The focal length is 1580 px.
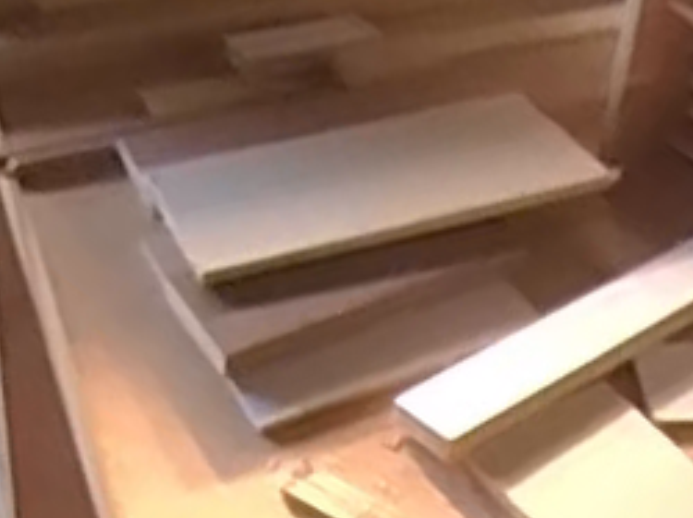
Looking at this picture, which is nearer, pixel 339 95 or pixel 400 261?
pixel 400 261

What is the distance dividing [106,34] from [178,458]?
313 millimetres

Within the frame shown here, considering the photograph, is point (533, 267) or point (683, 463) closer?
point (683, 463)

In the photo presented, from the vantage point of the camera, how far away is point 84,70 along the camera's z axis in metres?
0.94

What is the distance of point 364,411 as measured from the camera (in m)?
0.76

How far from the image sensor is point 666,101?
0.89 meters

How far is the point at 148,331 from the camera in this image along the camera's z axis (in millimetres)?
791

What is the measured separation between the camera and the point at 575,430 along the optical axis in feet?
2.46

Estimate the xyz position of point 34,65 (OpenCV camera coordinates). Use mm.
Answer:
(-182, -113, 920)

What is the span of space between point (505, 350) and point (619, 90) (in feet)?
0.61

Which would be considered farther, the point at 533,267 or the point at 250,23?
the point at 250,23

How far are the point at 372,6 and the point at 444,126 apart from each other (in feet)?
0.43

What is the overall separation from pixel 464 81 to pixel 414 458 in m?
0.28

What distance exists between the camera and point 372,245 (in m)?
0.82

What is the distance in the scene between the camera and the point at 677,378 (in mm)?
788

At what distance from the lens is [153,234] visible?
2.710 feet

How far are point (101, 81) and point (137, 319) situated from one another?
0.21m

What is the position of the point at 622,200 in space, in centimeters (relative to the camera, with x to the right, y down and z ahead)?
(15.2, -3.2, 87.2)

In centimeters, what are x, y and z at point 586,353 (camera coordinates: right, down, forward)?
(11.9, 4.7, 78.3)

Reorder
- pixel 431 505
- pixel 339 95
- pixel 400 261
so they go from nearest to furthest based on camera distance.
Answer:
pixel 431 505, pixel 400 261, pixel 339 95

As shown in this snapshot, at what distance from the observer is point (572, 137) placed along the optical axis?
35.59 inches

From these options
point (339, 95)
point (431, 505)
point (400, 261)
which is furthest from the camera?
point (339, 95)

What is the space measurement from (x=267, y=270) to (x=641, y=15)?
0.25 meters
